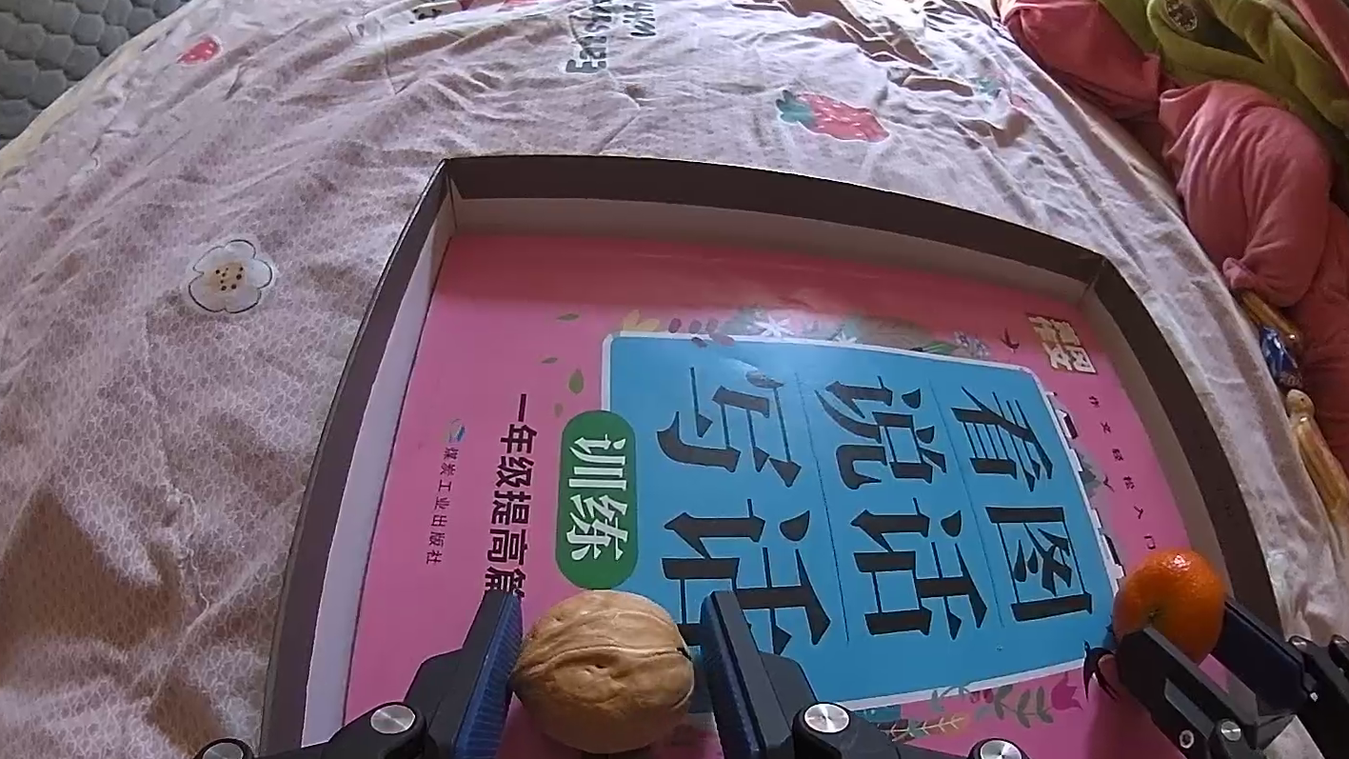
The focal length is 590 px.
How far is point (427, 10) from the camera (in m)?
0.31
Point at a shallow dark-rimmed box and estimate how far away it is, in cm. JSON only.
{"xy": [358, 393], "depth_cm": 13.5}
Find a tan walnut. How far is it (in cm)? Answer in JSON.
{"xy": [604, 669], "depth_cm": 9.4}
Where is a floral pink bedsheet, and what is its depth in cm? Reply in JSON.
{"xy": [148, 336], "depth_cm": 15.1}
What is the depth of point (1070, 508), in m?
0.15
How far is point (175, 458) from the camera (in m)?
0.14
